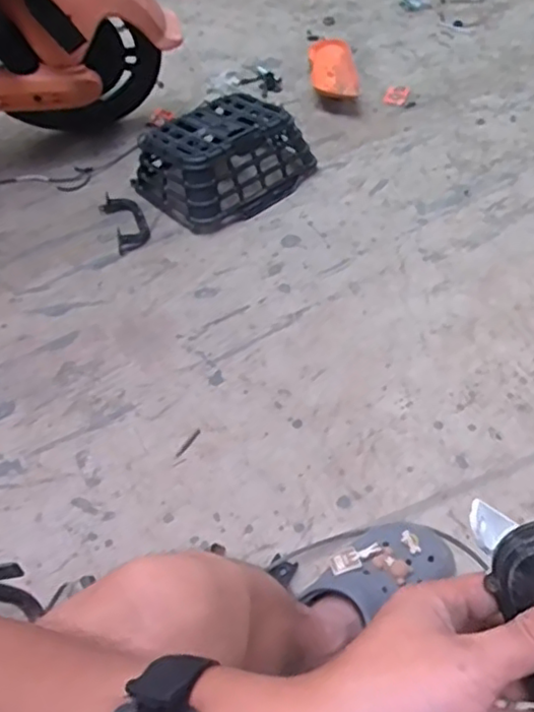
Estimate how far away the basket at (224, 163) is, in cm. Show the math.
Opposite edges: (136, 192), (294, 119)
Actual size ≈ 34.0 cm
Size in the image = sqrt((294 - 136)^2 + (192 - 119)^2) = 174 px
Focal length ≈ 640 px
Depth = focal length * actual size / size in the image = 640 * 34.0 / 174 = 125.1 cm
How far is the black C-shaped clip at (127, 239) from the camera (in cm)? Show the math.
Opposite edges: (106, 195), (131, 251)
Actual size ≈ 11.7 cm
Size in the image = sqrt((131 - 106)^2 + (251 - 195)^2) = 61 px
Depth = focal length * actual size / size in the image = 640 * 11.7 / 61 = 122.8 cm
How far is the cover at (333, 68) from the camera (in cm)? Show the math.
Opposite edges: (334, 39), (334, 99)
Actual size ≈ 14.8 cm
Size in the image = 99 - 39 = 60 px
Depth = focal length * actual size / size in the image = 640 * 14.8 / 60 = 157.9 cm
